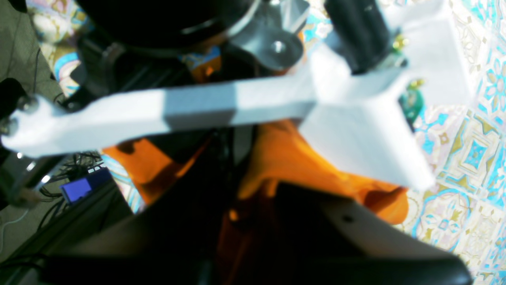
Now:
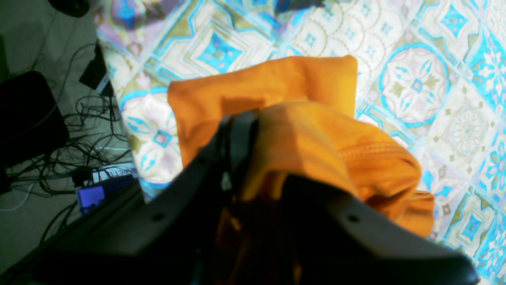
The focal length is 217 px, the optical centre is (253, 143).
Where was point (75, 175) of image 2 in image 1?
[71, 175]
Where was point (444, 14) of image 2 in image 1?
out of view
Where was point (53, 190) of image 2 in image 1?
[53, 194]
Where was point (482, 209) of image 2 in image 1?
[482, 133]
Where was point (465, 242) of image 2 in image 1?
[466, 171]
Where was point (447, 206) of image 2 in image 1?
[445, 135]
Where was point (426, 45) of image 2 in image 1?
out of view
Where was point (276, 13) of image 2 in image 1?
out of view
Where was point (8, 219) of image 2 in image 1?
[17, 229]
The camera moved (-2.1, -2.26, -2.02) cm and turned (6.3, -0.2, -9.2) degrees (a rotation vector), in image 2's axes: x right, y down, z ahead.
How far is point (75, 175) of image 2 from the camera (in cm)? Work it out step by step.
Same point in image 1: (71, 175)
Lens distortion: small
Without the rotation = (71, 175) rotated by (-6.3, 0.2, 9.2) degrees = (65, 169)
Parallax in x = 65 - 75 = -10 px
Pixels from centre = 65 - 253 = -188 px
Depth = (focal length * move right - pixels from centre * move ahead) / parallax = (217 * (-2.1) - (-188) * (-2.02)) / (-10) = (-455.7 - 379.76) / (-10) = -835.46 / (-10) = 83.5 cm
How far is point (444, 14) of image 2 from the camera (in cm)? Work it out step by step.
Same point in image 1: out of view, so can't triangulate
Estimated depth ≈ 22.8 cm
